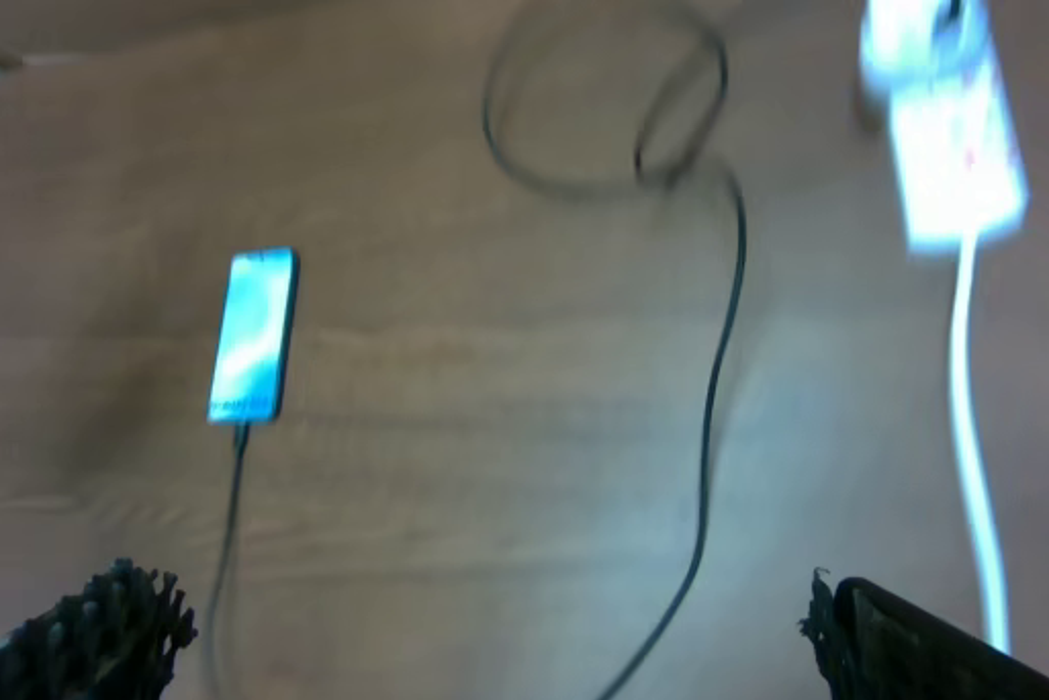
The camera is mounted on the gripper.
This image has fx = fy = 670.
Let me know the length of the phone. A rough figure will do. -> 16 cm
